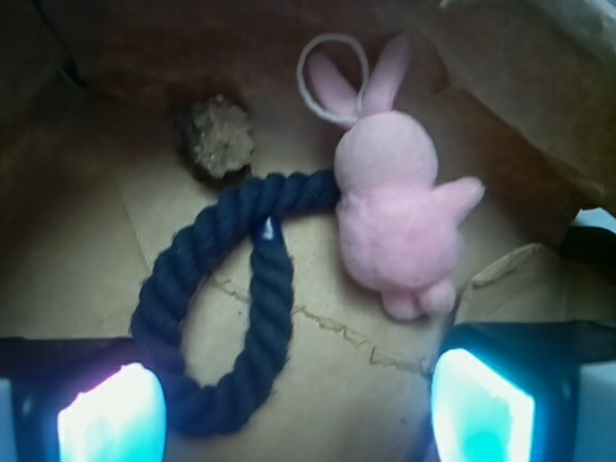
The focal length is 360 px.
How far is point (x=137, y=130) from where the picture was taken? In centimeters, please. Answer in JSON.
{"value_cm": 15.3}

Depth reading at point (x=23, y=225)? In centimeters, please. Answer in JSON.
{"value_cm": 13.2}

Give a pixel on a pink bunny, and its distance along the optical axis in centimeters. Answer in JSON.
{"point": [394, 202], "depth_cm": 11.5}

